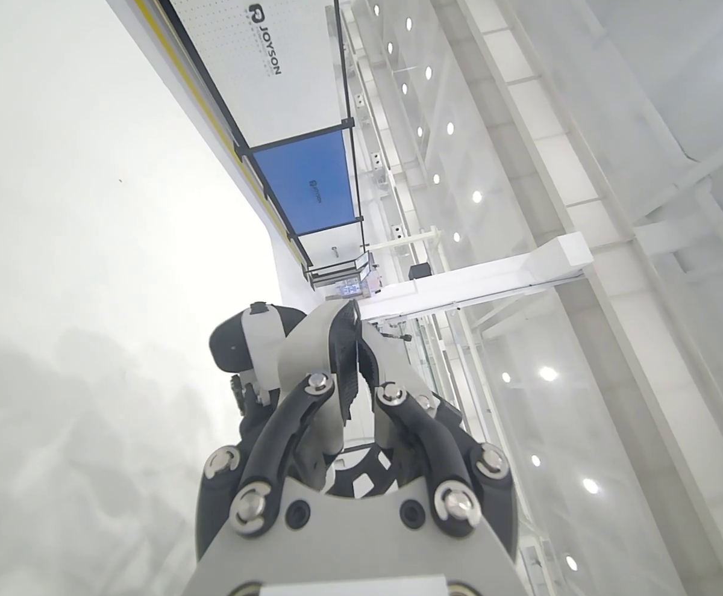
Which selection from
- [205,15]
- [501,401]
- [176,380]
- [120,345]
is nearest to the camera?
[120,345]

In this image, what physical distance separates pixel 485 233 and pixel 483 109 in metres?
1.49

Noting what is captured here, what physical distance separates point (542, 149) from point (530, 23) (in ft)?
4.78

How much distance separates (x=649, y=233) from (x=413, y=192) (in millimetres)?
3276

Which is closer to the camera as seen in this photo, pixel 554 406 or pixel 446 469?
pixel 446 469

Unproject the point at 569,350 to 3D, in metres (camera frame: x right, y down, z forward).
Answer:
(2.195, 0.564, 2.946)

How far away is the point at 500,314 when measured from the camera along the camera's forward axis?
3962 millimetres

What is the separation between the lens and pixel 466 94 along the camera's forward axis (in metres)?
3.69

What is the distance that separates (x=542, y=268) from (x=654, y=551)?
262.3 centimetres

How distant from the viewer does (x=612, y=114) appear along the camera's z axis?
2.44 metres

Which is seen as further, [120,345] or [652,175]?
[652,175]

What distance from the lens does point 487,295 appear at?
2.88 metres

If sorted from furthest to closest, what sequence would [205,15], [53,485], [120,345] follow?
[205,15] > [120,345] > [53,485]

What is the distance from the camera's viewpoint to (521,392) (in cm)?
377.6

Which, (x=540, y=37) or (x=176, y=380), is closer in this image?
(x=176, y=380)

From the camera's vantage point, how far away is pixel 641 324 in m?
2.19

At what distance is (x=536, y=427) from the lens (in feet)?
11.76

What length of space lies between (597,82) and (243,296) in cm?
357.6

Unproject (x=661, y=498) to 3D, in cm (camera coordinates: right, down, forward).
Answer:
(245.4, 165.1, 227.0)

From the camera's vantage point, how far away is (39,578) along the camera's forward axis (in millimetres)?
123

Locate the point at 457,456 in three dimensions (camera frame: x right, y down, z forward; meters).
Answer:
(0.024, 0.041, 0.068)

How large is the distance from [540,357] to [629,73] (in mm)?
2719

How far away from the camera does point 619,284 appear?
90.35 inches
